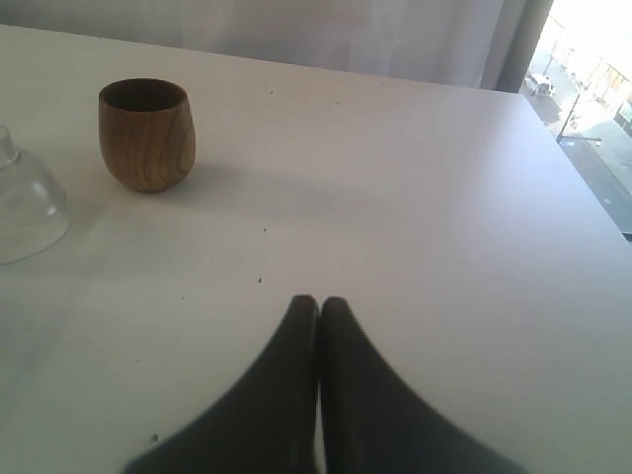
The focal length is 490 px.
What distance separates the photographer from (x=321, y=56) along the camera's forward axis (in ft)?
2.487

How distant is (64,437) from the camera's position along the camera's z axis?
0.821 feet

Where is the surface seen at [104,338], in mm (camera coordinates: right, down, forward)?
(-129, 75, 300)

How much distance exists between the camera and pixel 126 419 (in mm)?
262

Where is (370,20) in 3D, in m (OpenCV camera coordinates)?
(0.083, -0.289, 0.723)

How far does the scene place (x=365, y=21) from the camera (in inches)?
28.46

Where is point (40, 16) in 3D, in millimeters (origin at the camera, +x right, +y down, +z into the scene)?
(-412, -301, 739)

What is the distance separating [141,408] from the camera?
26.8 cm

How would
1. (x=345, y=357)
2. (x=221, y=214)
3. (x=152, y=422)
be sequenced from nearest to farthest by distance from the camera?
(x=345, y=357) < (x=152, y=422) < (x=221, y=214)

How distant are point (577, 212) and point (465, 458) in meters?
0.492

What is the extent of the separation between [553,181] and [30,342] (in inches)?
19.84

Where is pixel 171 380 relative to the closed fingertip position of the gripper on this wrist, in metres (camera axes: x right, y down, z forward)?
(-0.084, 0.061, 0.162)

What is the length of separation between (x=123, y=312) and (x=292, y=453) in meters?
0.288

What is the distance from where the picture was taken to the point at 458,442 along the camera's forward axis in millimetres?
63

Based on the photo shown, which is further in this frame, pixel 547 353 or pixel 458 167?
pixel 458 167

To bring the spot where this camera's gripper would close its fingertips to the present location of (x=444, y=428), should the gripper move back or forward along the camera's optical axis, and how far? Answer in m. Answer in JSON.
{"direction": "back", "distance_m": 0.052}

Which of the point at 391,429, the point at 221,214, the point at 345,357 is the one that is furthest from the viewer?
the point at 221,214

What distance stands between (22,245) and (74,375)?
0.119 m

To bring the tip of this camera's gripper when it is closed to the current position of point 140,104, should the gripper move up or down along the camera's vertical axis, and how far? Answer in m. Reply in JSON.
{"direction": "up", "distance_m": 0.129}

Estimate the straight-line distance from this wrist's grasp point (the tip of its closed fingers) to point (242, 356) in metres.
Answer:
0.194

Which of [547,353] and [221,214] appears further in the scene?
[221,214]

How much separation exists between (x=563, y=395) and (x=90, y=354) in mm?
291

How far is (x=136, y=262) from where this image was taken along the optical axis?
1.167 ft

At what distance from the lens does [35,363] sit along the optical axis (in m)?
0.282

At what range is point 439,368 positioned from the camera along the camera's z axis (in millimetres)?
313

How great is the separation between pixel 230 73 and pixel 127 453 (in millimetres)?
523

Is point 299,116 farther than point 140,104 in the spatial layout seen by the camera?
Yes
